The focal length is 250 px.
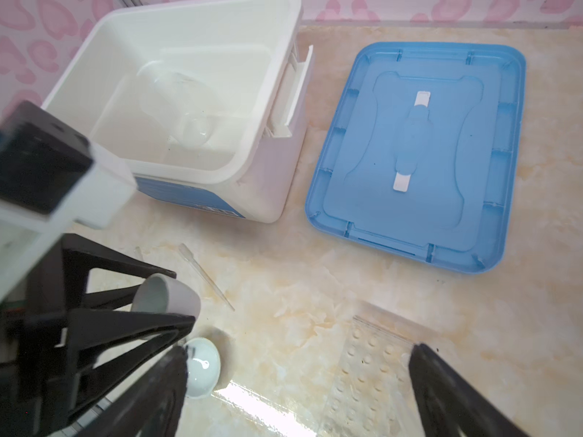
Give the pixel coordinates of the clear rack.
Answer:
(370, 370)

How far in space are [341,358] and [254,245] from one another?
7.26 inches

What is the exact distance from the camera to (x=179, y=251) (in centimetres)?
40.6

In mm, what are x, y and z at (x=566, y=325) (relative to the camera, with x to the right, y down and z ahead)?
(286, 104, 247)

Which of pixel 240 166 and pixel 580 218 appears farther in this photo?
pixel 580 218

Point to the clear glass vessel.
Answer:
[180,109]

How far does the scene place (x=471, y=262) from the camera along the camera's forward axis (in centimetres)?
28.5

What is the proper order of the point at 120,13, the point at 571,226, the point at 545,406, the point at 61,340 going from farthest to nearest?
the point at 120,13, the point at 571,226, the point at 545,406, the point at 61,340

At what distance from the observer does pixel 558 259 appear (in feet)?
0.875

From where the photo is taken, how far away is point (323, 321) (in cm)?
31.1

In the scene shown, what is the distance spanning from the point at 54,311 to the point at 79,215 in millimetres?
52

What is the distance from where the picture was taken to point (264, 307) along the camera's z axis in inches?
13.28

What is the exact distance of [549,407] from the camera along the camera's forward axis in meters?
0.230

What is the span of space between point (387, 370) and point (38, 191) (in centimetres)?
32.2

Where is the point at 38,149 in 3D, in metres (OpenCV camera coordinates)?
(-0.095, -0.024, 0.094)

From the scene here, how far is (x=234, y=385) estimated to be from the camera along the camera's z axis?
12.37 inches

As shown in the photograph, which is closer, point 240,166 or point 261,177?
point 240,166

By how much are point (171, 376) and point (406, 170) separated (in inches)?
13.69

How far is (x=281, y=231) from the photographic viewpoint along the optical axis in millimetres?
369
